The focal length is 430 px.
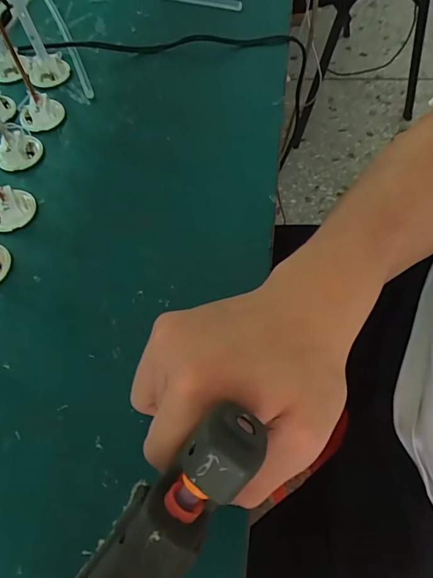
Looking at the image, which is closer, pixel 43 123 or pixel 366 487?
pixel 366 487

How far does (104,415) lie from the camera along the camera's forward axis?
0.814ft

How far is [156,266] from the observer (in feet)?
0.978

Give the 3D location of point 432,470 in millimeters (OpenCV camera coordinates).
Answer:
(158, 132, 311)

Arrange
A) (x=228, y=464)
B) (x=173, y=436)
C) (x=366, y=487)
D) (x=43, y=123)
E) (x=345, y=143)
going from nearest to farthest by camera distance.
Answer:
1. (x=228, y=464)
2. (x=173, y=436)
3. (x=366, y=487)
4. (x=43, y=123)
5. (x=345, y=143)

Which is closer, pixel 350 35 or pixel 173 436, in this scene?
pixel 173 436

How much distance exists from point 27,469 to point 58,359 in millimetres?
64

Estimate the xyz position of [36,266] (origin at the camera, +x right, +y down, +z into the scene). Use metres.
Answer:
(-0.131, -0.017, 0.308)

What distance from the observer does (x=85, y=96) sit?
15.63 inches

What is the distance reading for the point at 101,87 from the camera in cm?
40.2

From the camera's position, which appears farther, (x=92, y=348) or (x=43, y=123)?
(x=43, y=123)

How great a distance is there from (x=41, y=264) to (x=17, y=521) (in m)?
0.165

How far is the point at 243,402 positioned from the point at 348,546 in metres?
0.228

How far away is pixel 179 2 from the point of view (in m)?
0.467

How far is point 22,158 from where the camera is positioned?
351mm

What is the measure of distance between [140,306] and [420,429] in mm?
230

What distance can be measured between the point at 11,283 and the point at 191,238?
13.1 cm

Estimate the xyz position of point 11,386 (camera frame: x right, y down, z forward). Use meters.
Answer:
(-0.126, 0.060, 0.261)

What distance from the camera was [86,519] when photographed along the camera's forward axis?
22.3cm

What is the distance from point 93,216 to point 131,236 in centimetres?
3.8

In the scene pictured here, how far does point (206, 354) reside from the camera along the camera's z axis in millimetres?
173

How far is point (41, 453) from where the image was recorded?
24.0cm

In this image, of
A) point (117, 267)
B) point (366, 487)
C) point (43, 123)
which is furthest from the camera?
point (43, 123)
